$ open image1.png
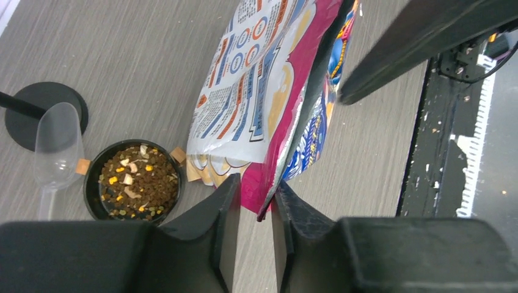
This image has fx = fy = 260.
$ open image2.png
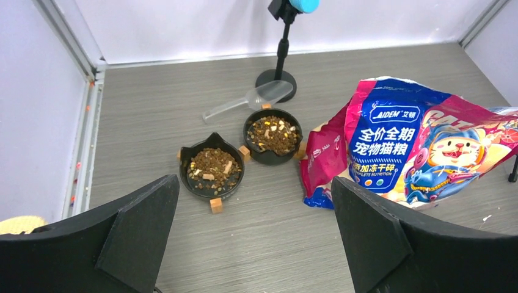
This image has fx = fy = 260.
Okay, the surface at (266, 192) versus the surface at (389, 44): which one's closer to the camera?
The surface at (266, 192) is closer.
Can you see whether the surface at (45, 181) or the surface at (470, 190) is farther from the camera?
It would be the surface at (470, 190).
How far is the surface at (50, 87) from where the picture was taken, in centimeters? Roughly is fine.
I'd estimate 54 centimetres.
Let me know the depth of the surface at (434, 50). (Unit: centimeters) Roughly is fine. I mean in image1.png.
Roughly 10 centimetres from the viewpoint.
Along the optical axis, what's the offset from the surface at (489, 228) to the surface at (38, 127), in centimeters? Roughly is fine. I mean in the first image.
The surface at (38, 127) is farther by 32 centimetres.
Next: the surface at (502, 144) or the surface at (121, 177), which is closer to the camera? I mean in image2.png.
The surface at (502, 144) is closest.
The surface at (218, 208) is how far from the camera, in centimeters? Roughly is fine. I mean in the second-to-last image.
Close to 9 centimetres.
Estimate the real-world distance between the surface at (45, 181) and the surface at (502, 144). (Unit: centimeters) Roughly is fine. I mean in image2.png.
approx 78 centimetres
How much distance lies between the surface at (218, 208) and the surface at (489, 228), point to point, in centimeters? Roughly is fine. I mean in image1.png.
About 7 centimetres apart.
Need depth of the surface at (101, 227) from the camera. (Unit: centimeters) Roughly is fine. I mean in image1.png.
It's 3 centimetres away.
